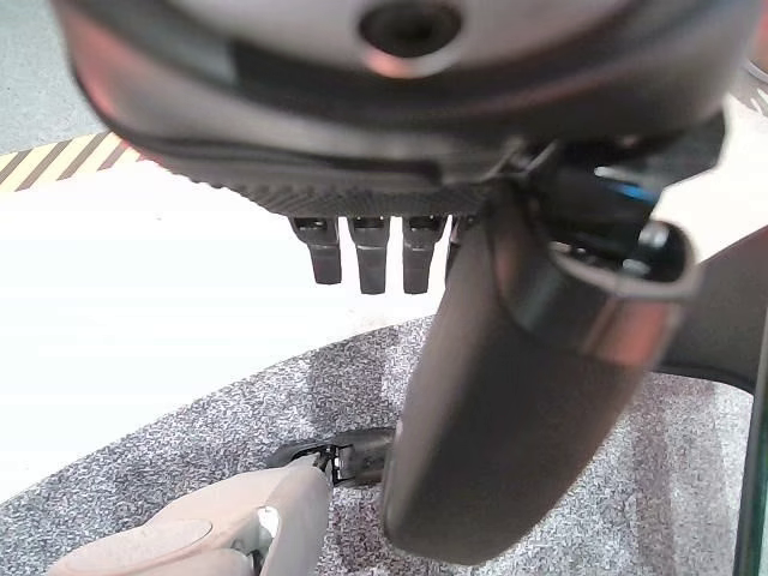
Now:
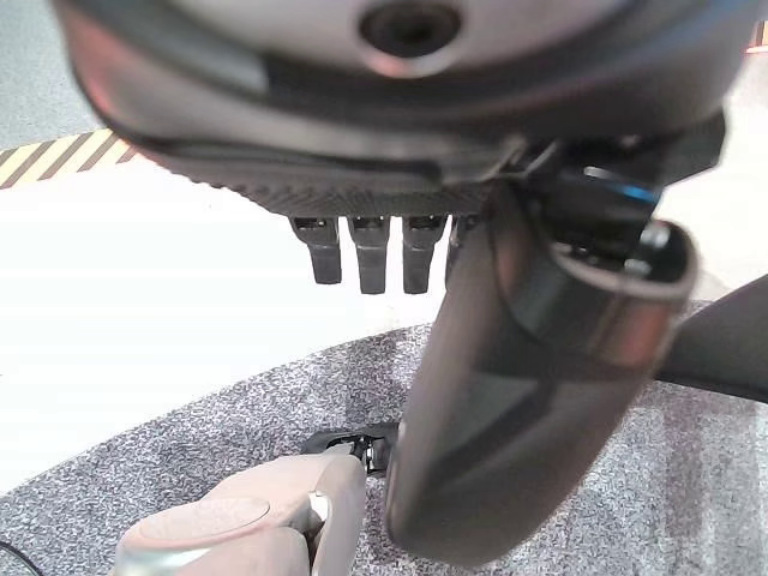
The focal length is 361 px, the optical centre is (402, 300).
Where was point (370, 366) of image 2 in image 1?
[335, 373]
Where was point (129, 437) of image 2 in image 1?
[81, 466]
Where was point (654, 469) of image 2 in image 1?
[621, 454]
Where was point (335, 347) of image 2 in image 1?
[297, 356]
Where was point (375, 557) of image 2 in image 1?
[349, 569]
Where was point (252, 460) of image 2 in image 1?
[214, 480]
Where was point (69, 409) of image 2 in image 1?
[15, 441]
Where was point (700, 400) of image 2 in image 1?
[660, 383]
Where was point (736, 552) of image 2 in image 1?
[706, 530]
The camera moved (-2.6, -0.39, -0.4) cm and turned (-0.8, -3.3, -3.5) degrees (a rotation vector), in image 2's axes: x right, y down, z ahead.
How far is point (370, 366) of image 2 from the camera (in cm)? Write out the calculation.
In image 1: (335, 373)
Lens distortion: small
Without the rotation = (335, 373) rotated by (0.8, 3.3, 3.5) degrees = (352, 364)
Parallax in x = 352 - 370 = -18 px
Pixels from centre = 352 - 402 = -50 px
Depth = (focal length * move right - pixels from centre * move ahead) / parallax = (361 * (-2.6) - (-50) * (-0.4)) / (-18) = (-938.6 - 20) / (-18) = -958.6 / (-18) = 53.3 cm
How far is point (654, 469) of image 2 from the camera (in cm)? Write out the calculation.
In image 1: (621, 454)
Lens distortion: small
Without the rotation = (621, 454) rotated by (0.8, 3.3, 3.5) degrees = (639, 468)
Parallax in x = 639 - 654 = -15 px
Pixels from centre = 639 - 402 = 237 px
Depth = (focal length * move right - pixels from centre * move ahead) / parallax = (361 * (-2.6) - 237 * (-0.4)) / (-15) = (-938.6 - (-94.8)) / (-15) = -843.8 / (-15) = 56.3 cm
